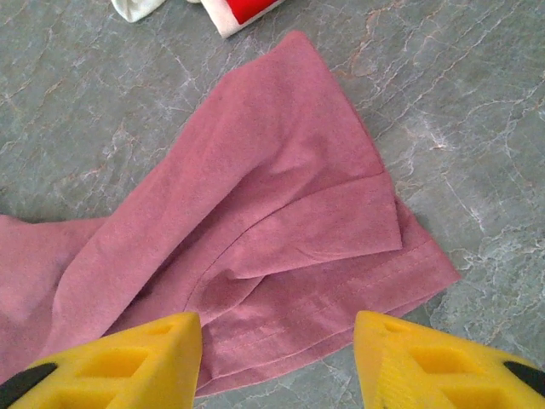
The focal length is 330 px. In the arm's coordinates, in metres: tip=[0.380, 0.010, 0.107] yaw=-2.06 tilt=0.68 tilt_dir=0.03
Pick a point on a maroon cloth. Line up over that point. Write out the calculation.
Maroon cloth: pixel (269, 227)
Going straight down, the gripper lands at: (336, 288)
Gap right in the image ≈ -0.031 m
Gap up in the image ≈ 0.031 m
Image right, in the arm's axes = (cos(yaw), sin(yaw)) = (cos(-2.06), sin(-2.06)) = (-0.470, -0.883)
Image up, in the arm's axes = (-sin(yaw), cos(yaw)) = (0.883, -0.470)
Move = gap right · image right + gap up · image up = -0.031 · (-0.470, -0.883) + 0.031 · (0.883, -0.470) = (0.042, 0.013) m
New position = tip + move = (0.380, 0.010) + (0.042, 0.013) = (0.422, 0.023) m
Length of the move = √(0.042² + 0.013²) = 0.044 m
Lined up already (within 0.02 m)? 0.044 ≥ 0.02, so no
